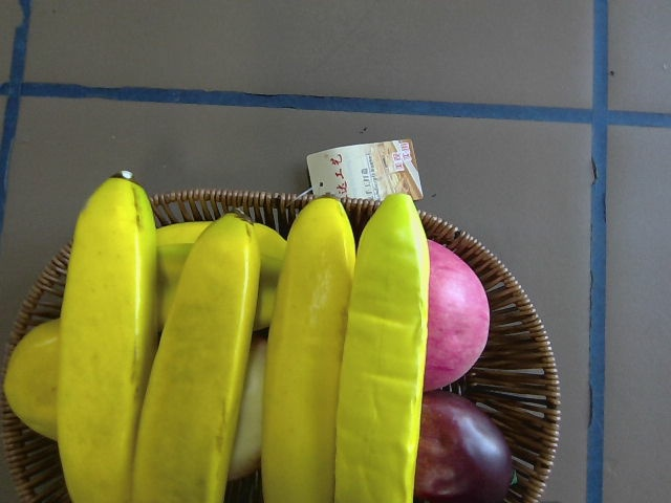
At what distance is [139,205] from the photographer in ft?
0.766

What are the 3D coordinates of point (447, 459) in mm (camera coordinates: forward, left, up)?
(245, -56, -106)

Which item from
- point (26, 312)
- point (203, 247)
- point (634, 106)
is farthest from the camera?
point (634, 106)

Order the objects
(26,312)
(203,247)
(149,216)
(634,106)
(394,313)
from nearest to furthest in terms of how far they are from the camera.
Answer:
(394,313) → (203,247) → (149,216) → (26,312) → (634,106)

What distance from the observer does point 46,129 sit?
329mm

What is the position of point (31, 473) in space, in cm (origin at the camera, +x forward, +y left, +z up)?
(27.2, 17.2, -12.6)

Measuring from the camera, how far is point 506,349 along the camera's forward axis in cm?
28.8

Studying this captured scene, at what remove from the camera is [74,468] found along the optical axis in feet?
0.677

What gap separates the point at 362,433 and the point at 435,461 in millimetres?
73

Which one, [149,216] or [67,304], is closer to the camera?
[67,304]

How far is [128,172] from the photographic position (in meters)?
0.326

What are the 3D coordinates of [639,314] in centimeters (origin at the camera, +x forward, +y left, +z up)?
(31.7, -19.8, -4.3)

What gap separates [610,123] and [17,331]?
15.50 inches

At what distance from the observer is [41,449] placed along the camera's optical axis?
0.917 ft

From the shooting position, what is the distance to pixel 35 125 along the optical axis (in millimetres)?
329

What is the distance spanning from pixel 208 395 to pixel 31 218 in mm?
211

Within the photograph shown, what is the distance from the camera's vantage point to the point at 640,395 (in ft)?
1.026

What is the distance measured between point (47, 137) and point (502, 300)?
31.5 centimetres

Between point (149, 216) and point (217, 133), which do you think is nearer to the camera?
point (149, 216)

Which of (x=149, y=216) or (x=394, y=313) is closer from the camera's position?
(x=394, y=313)

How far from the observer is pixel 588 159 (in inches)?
12.78

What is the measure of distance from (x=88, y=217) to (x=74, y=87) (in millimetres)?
158
